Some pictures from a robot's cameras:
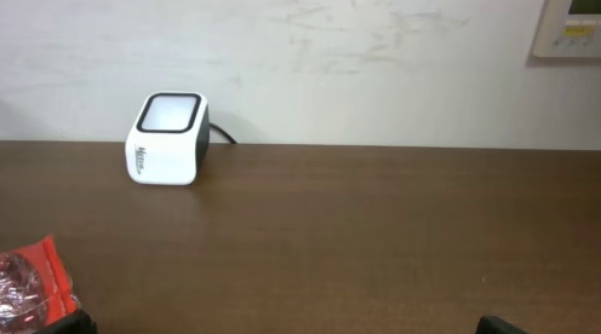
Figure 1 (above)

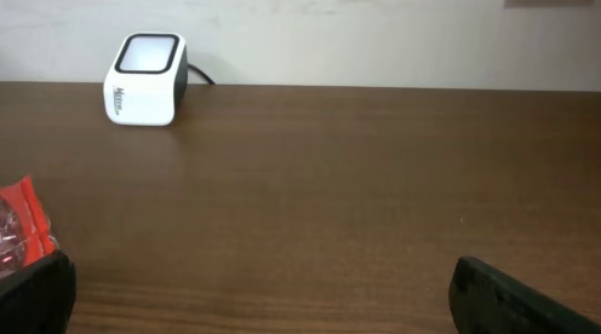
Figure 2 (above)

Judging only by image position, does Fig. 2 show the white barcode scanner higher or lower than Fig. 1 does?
higher
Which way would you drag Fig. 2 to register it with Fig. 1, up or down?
down
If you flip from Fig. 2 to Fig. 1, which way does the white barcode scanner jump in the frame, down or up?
down
